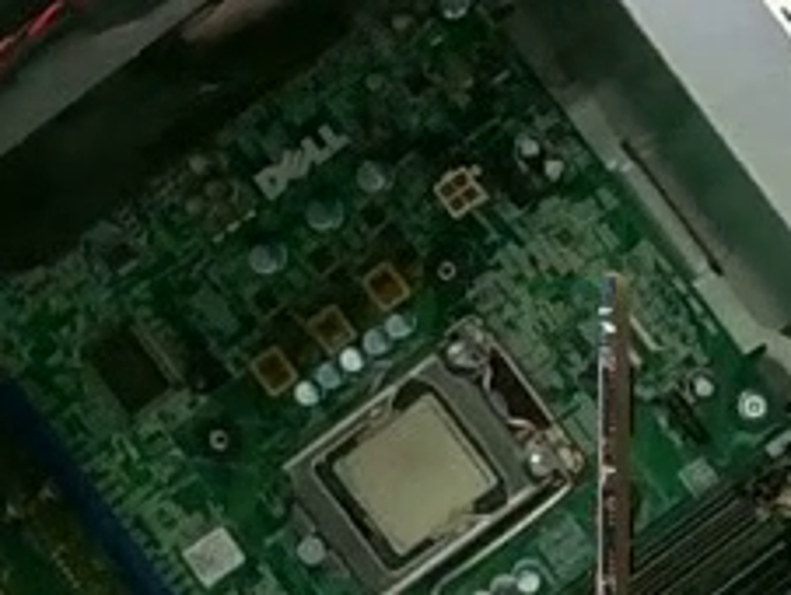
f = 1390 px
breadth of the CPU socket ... 0.066 m
